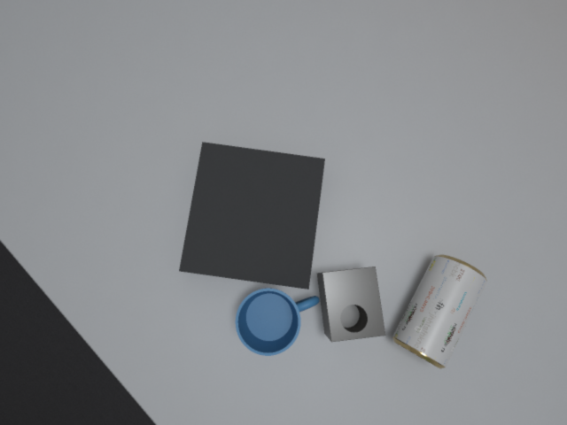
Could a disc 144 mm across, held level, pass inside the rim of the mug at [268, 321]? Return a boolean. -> false
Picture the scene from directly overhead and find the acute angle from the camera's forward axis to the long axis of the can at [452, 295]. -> around 26°
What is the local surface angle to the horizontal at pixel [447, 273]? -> around 38°
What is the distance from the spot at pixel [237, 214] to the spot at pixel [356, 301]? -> around 179 mm
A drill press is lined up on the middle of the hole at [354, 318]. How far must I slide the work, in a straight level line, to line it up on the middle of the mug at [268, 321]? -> around 97 mm
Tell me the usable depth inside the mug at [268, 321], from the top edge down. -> around 53 mm
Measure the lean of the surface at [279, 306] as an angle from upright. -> around 90°
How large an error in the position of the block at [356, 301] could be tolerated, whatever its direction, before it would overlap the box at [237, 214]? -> around 10 mm
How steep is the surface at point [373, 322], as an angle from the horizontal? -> around 0°
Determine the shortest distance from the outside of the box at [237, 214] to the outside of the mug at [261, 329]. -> around 5 mm
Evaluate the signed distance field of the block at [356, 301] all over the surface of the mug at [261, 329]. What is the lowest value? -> around 4 mm
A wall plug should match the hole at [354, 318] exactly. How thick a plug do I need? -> around 31 mm
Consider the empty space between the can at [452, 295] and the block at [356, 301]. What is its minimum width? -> around 20 mm
